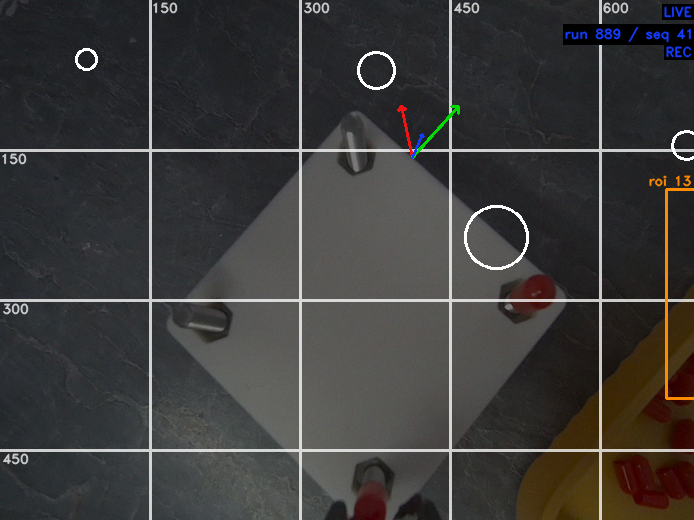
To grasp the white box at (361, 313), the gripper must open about 106 mm.
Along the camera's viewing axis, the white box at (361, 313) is 137 mm out.
